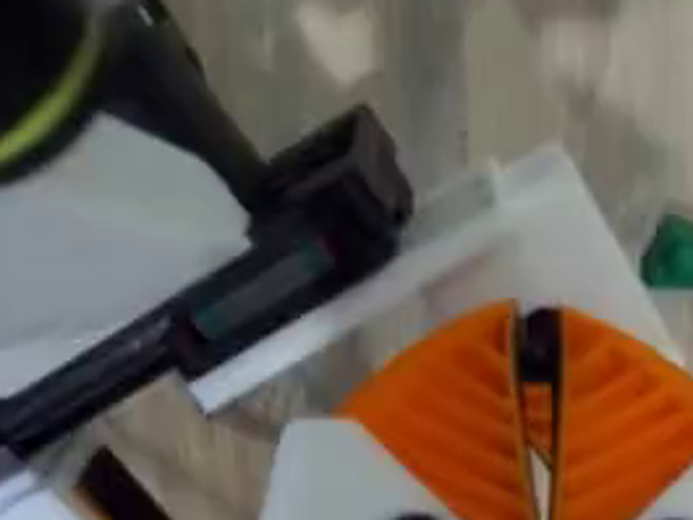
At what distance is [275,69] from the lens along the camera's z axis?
36.8 centimetres

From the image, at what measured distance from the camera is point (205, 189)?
0.176 meters

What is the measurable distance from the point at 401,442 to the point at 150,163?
6.1cm

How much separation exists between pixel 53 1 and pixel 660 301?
342mm

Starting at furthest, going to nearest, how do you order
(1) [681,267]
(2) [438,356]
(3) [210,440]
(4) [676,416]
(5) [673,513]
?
(3) [210,440], (1) [681,267], (2) [438,356], (4) [676,416], (5) [673,513]

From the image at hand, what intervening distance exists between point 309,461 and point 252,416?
0.864 feet

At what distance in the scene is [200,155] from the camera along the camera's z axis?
18.4cm

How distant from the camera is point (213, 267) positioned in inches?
7.09

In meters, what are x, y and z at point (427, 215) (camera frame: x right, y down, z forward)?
(0.017, -0.009, 0.195)

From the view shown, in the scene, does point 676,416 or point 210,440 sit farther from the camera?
point 210,440

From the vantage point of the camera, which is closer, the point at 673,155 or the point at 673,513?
the point at 673,513

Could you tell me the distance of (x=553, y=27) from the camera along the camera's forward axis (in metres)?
0.354

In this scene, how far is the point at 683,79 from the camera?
0.356 m

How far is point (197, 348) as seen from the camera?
0.189 m

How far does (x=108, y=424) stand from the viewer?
1.375 feet

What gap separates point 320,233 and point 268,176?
3.1 cm

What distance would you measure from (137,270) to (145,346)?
0.103 feet

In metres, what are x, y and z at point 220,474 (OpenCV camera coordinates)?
(-0.052, 0.092, 0.422)

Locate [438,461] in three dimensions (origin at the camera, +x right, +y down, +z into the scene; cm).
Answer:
(1.5, 3.3, 15.5)

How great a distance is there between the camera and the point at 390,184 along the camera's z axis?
196 millimetres

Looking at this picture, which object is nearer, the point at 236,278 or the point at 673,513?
the point at 673,513

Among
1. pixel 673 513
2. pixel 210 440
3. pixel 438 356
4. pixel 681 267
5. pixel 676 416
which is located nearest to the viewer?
pixel 673 513
